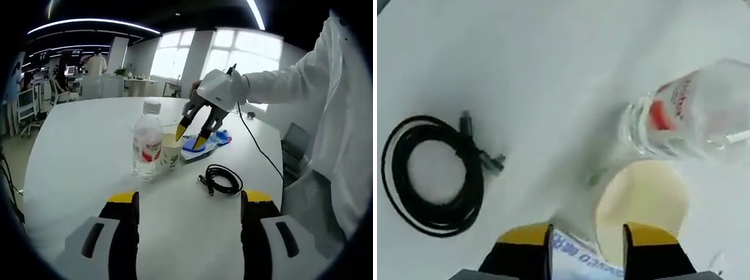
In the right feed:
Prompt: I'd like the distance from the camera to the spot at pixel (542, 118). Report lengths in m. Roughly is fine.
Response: Its depth is about 0.19 m.

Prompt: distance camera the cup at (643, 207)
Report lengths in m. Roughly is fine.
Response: Close to 0.13 m.

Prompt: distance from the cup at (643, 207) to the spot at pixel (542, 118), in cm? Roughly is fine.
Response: Around 12 cm.

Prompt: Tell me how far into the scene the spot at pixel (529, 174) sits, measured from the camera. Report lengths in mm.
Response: I'd estimate 191 mm.

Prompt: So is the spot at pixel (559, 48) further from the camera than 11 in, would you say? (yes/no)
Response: no

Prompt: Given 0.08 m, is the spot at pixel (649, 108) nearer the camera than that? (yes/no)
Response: no

